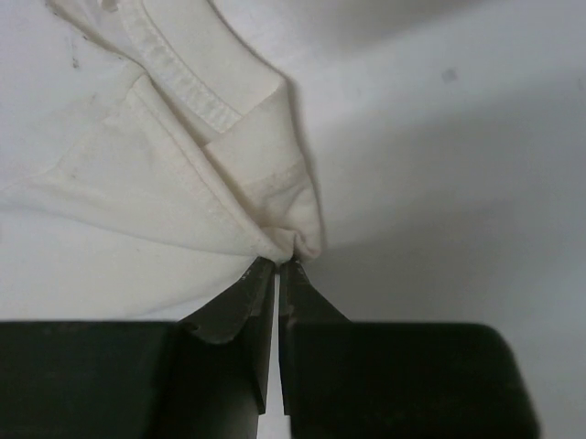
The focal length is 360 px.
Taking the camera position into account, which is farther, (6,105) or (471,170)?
(6,105)

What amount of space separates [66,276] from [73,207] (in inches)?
1.64

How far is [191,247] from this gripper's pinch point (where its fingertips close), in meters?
0.04

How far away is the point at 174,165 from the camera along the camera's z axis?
14.3cm

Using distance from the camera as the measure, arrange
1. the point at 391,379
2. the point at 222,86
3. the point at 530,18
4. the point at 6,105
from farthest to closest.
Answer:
the point at 6,105 → the point at 222,86 → the point at 530,18 → the point at 391,379

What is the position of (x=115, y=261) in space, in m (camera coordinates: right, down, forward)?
(-0.083, 0.017, 0.167)

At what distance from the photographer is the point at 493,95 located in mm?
113

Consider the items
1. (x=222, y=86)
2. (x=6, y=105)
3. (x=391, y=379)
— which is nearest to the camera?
(x=391, y=379)

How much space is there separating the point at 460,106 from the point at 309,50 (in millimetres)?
53

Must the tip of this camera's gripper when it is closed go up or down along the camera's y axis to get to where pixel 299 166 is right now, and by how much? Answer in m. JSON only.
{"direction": "up", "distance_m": 0.038}

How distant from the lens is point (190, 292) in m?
0.17

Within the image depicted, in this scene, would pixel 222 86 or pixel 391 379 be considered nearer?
pixel 391 379

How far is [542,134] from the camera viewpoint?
11.4cm

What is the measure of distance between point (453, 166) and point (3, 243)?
21.1 cm

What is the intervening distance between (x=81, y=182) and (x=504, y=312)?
0.18 metres

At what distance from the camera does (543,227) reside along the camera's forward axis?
12.3cm

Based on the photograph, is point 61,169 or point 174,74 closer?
point 174,74

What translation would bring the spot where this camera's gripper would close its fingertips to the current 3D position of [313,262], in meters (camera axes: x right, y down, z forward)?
(0.015, -0.001, -0.002)

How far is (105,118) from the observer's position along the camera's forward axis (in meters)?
0.14

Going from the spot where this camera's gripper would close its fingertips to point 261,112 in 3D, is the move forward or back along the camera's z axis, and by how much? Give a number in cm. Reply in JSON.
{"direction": "back", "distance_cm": 2.1}

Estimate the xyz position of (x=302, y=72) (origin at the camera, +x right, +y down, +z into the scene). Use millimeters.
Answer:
(3, -53, 123)

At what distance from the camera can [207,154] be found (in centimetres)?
14.0

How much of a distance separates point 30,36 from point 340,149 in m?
0.13

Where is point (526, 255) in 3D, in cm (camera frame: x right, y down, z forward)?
(8.4, 1.1, 12.7)

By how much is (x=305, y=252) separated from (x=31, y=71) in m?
0.13

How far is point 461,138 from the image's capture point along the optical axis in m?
0.12

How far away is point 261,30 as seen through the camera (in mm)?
120
